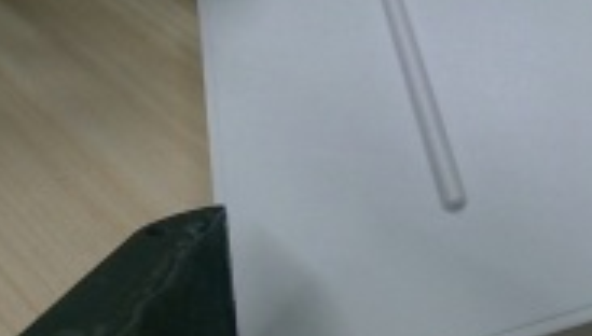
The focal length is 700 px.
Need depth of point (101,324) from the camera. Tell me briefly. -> Looks like 2.7 inches.
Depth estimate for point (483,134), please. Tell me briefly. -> Maybe 4.6 inches.
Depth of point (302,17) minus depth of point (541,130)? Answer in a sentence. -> Point (302,17) sits 1.2 inches further back.
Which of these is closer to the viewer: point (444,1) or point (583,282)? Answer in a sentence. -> Point (583,282) is closer.
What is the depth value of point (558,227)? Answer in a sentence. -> It's about 4.1 inches away.
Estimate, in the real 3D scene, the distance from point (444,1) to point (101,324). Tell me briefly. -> Straight line: 3.7 inches.
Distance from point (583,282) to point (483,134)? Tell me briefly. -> Around 1.2 inches.
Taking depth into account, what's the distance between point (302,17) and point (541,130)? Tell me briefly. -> Best guess: 2.1 inches.
